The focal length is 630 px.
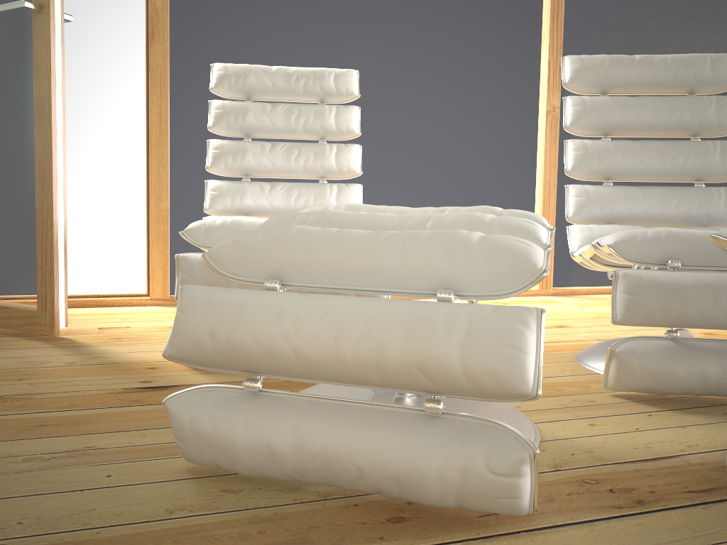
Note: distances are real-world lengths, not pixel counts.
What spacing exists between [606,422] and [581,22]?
2.51m

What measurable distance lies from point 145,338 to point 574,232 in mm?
1391

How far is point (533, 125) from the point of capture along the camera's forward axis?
3.15 metres

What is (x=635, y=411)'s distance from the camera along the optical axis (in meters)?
1.36

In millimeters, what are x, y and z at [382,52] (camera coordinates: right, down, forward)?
(86, -927, 2893)

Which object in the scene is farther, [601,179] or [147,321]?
[147,321]

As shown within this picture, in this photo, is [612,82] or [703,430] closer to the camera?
[703,430]

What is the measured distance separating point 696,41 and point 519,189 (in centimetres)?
134

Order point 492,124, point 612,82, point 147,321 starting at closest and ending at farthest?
point 612,82 < point 147,321 < point 492,124

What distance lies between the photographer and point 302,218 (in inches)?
47.0

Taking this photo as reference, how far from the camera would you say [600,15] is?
3.22 meters

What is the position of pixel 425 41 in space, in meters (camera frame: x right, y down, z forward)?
(0.29, -1.00, 2.95)

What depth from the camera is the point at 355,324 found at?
868 millimetres

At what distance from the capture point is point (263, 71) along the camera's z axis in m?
2.36

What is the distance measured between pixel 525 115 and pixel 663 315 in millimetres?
1952

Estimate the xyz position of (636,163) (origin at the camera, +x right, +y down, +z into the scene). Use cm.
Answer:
(86, -29, 199)

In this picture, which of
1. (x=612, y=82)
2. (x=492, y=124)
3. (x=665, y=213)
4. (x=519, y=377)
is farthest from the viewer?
(x=492, y=124)

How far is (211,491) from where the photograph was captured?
0.94m

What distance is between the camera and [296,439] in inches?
35.4

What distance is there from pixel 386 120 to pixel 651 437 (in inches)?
79.5

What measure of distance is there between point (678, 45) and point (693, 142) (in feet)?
5.63

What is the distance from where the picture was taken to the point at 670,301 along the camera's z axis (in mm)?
1364

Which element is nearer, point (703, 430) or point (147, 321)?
point (703, 430)
